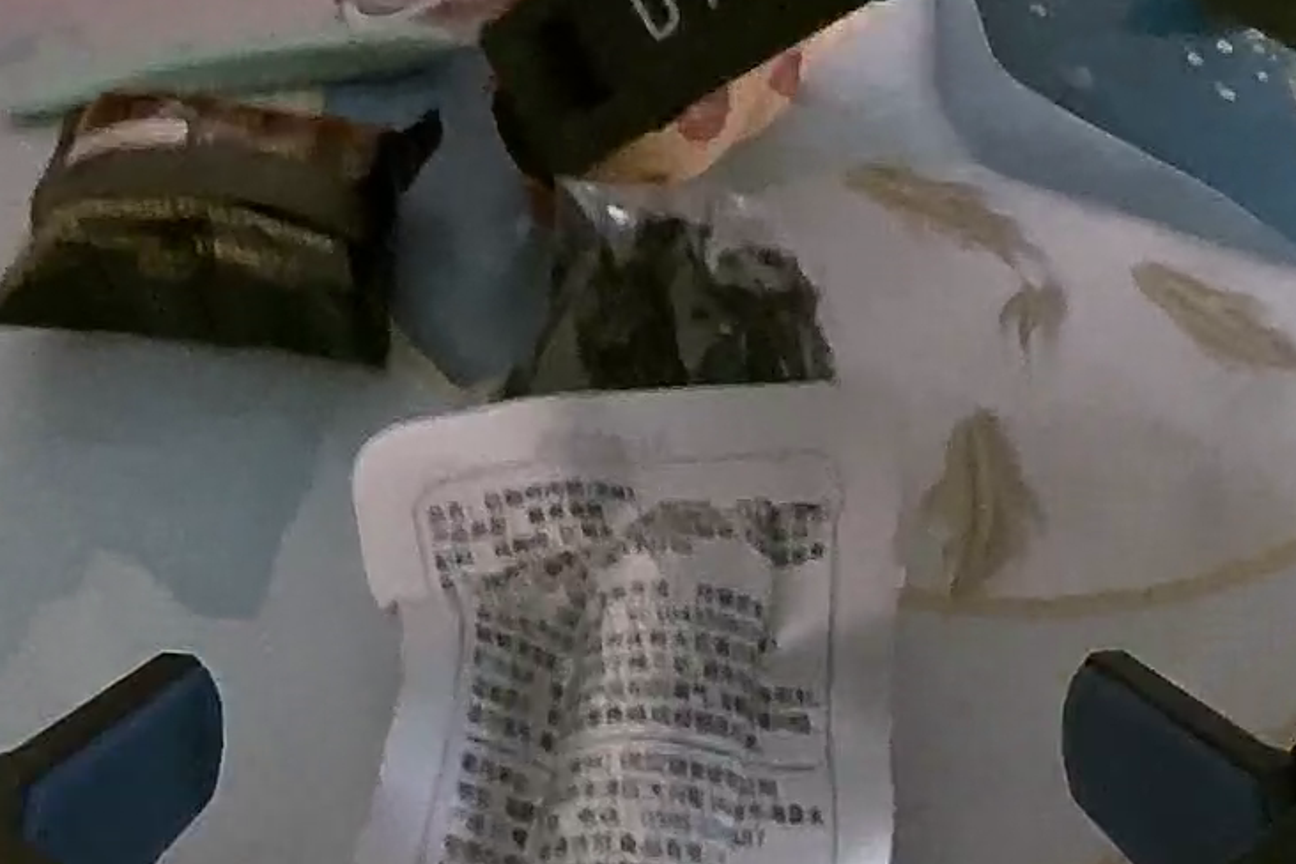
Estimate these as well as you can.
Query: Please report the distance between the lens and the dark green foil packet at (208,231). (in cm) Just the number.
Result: 18.6
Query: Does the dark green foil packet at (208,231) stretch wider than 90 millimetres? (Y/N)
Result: N
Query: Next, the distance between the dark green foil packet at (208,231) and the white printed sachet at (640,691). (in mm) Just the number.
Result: 94
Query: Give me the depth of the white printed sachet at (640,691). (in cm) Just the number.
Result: 14.3
